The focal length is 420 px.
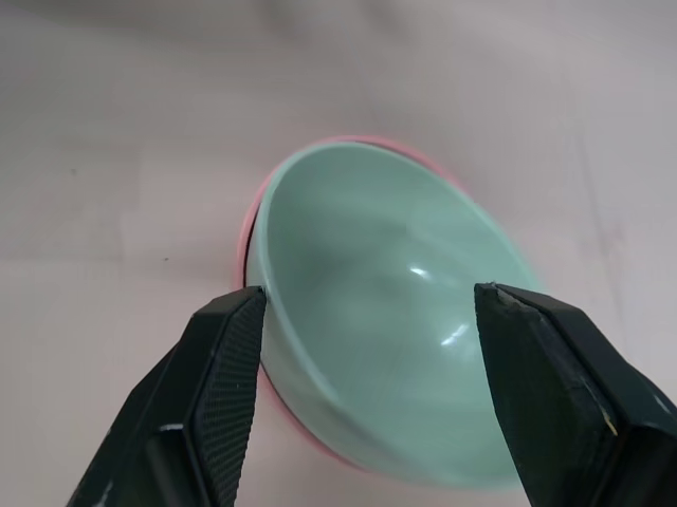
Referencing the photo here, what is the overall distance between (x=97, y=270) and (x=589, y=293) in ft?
1.06

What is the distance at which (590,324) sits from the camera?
6.9 cm

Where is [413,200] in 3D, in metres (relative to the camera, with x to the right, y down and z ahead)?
(0.035, -0.023, 0.181)

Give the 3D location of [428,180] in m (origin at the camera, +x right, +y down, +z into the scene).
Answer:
(0.041, -0.031, 0.177)

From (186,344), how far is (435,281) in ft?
0.46

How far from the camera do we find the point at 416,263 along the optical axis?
0.19 meters

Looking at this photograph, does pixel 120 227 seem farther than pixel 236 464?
Yes

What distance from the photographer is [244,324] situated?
84 millimetres

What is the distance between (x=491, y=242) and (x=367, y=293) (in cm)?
5.9

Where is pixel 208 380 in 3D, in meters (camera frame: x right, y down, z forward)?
(-0.019, 0.019, 0.063)

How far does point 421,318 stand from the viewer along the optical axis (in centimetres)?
18.7

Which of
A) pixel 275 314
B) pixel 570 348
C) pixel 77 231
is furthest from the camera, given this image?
pixel 77 231

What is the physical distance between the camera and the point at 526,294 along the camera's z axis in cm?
8.4

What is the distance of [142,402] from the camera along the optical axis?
0.198 ft

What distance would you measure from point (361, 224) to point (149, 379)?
0.412ft

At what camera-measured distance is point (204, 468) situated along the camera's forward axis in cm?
6.1

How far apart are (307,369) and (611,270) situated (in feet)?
1.04

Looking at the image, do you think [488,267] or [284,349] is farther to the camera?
[488,267]

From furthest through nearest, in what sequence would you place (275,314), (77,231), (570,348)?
1. (77,231)
2. (275,314)
3. (570,348)

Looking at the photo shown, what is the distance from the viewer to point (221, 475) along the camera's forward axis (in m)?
0.07

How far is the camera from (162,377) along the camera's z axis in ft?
0.21

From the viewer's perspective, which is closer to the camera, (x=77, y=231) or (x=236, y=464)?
(x=236, y=464)

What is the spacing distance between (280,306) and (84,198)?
13.7cm
